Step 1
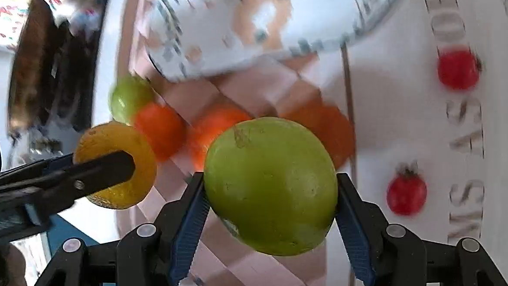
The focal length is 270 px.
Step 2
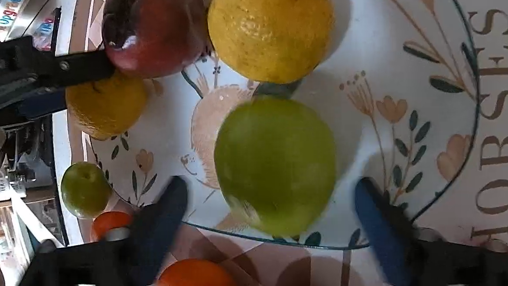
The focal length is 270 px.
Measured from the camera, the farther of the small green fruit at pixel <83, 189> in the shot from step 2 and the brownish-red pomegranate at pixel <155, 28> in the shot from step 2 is the small green fruit.
